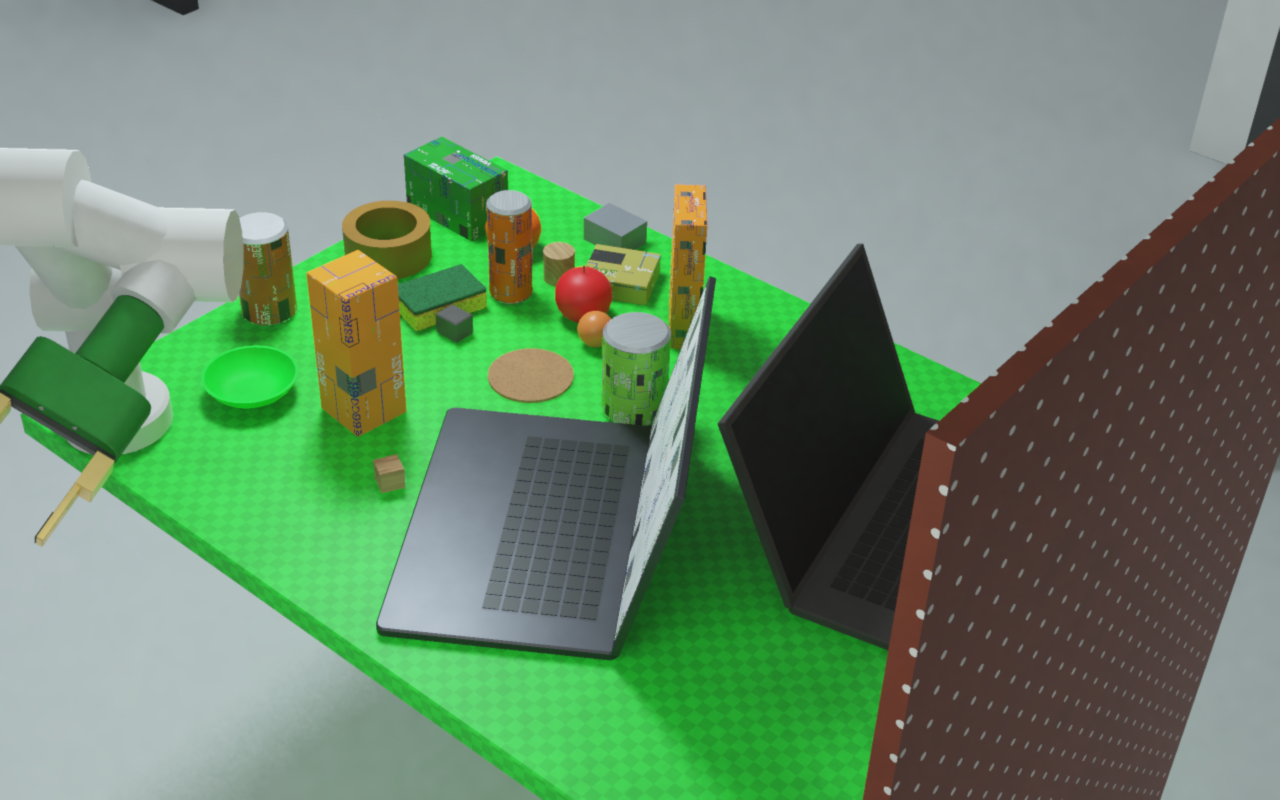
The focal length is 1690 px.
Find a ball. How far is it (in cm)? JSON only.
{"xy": [592, 328], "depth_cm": 196.3}
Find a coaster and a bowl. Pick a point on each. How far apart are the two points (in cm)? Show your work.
Coaster: at (530, 375), depth ≈ 193.9 cm
Bowl: at (250, 376), depth ≈ 192.2 cm
Difference across the image ≈ 31.7 cm
Depth difference = 193.9 − 192.2 = 1.7 cm
Distance = √(difference across the image² + depth difference²) = √(31.7² + 1.7²) = 31.7 cm
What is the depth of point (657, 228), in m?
3.490
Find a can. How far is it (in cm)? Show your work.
Pixel: (267, 271)
Edge pixels: (268, 213), (268, 325)
Apparent size = 325 − 213 = 112 px
Real size ≈ 13.3 cm
Depth = focal length × real size ÷ apparent size = 1690 × 13.3 ÷ 112 = 200.7 cm
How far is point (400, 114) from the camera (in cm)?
383.5
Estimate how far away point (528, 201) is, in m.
1.990
